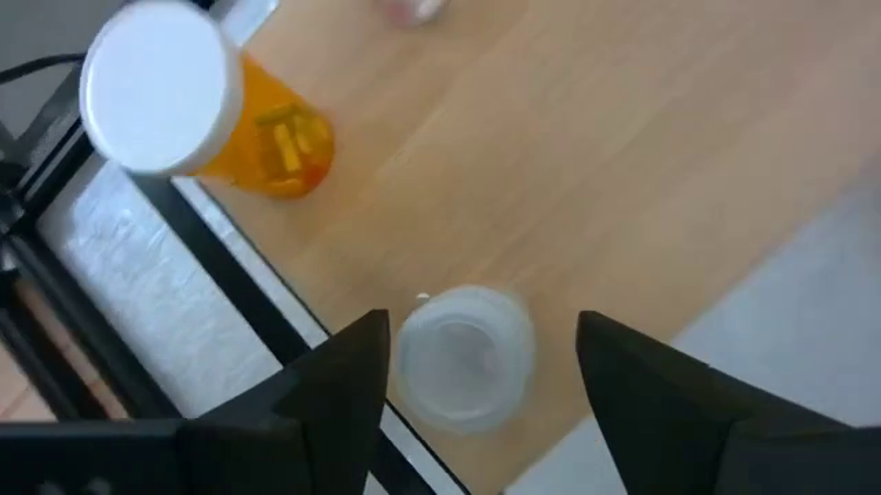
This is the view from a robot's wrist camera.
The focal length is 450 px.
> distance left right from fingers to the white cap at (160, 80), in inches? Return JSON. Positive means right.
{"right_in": -3.3}
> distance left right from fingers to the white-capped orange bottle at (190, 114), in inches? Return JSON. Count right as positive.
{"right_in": -3.0}
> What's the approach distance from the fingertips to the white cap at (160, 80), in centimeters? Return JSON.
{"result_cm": 2.7}
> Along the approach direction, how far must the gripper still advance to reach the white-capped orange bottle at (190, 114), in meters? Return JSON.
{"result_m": 0.022}
